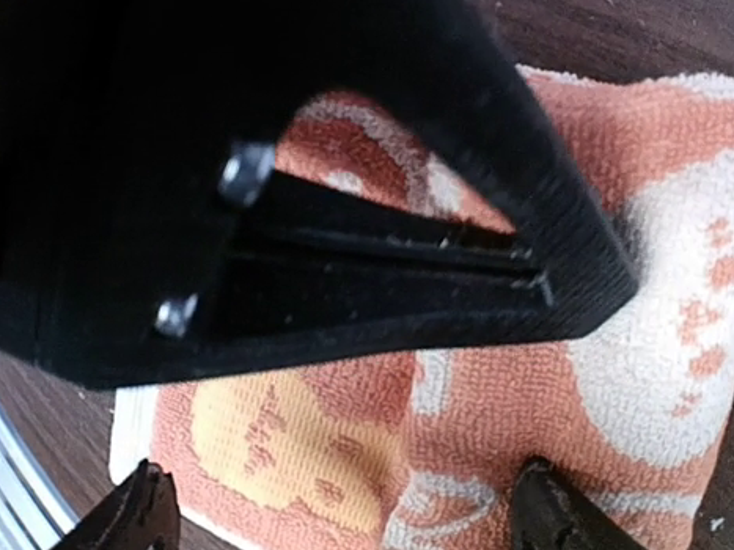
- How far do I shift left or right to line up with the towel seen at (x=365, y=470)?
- 0.5 centimetres to the right.
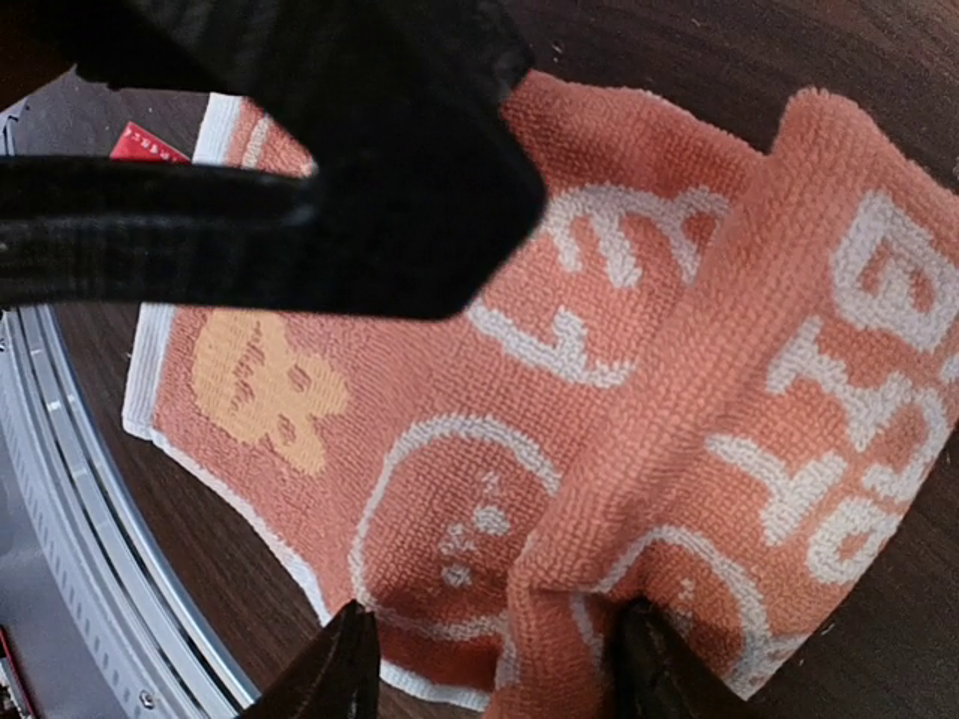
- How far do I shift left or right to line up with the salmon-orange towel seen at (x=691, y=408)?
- 2.5 centimetres to the right.
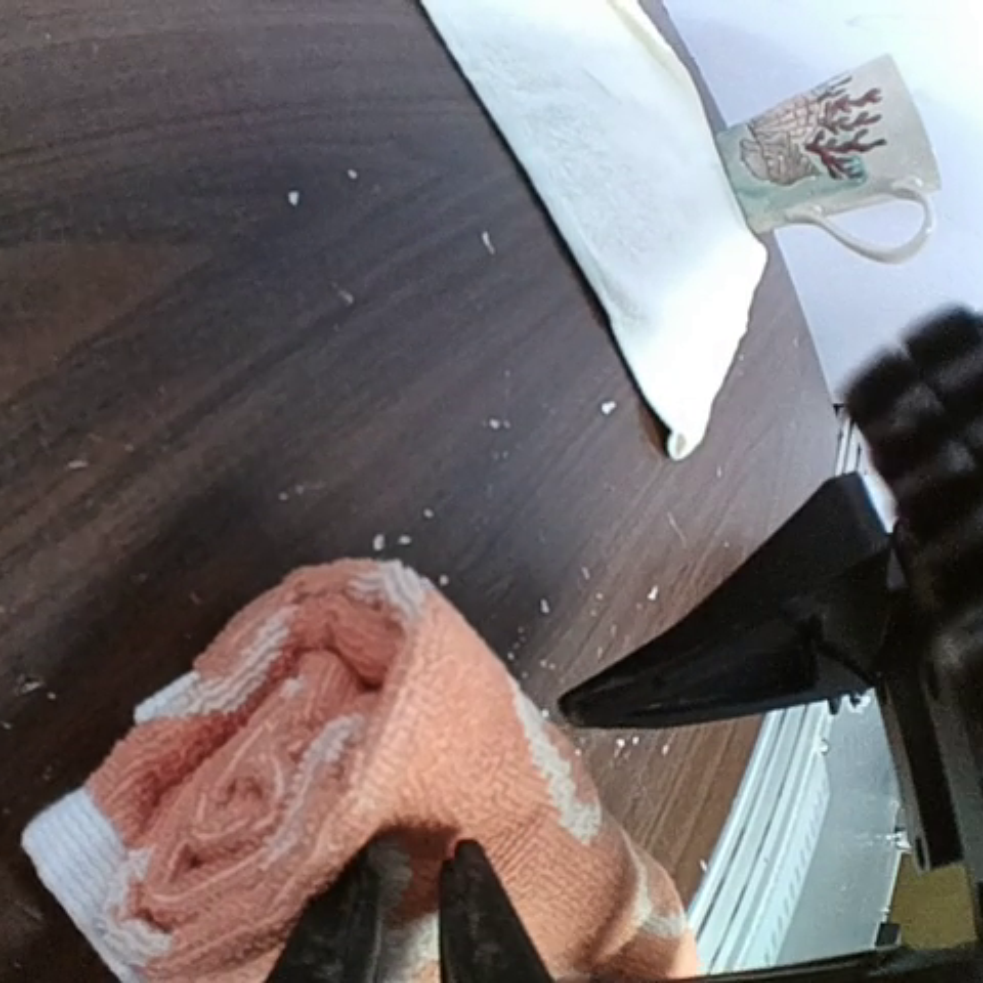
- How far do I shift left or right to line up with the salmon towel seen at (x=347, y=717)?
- 0.8 centimetres to the left.
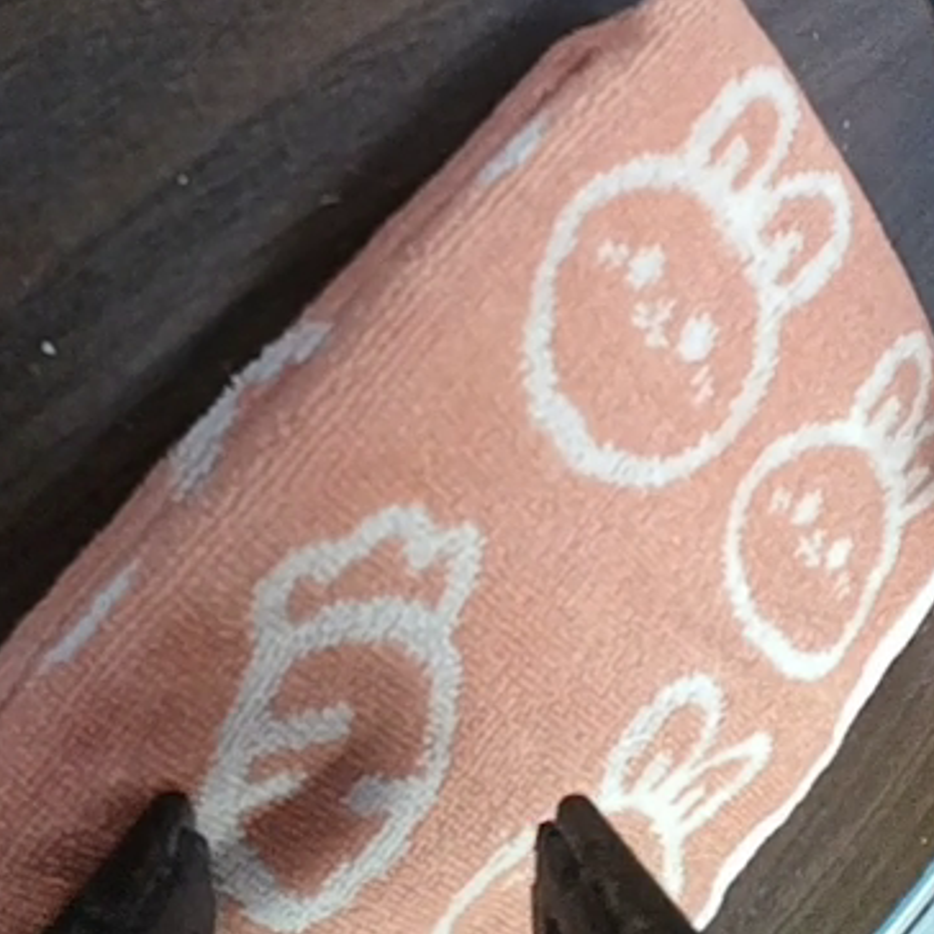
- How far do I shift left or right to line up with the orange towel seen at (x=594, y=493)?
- 3.1 centimetres to the right.
